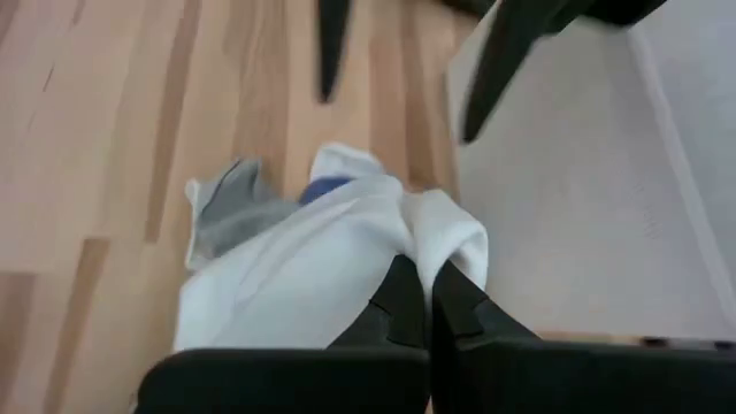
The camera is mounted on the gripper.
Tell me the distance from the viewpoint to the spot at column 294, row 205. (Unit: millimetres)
316 millimetres
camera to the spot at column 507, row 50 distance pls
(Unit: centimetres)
12.5 centimetres
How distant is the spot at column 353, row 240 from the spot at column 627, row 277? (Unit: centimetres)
19.9 centimetres
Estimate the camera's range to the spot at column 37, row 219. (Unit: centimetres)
24.3 centimetres
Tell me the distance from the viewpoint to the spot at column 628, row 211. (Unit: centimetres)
23.6 centimetres
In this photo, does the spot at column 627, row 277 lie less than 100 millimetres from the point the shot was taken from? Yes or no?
no
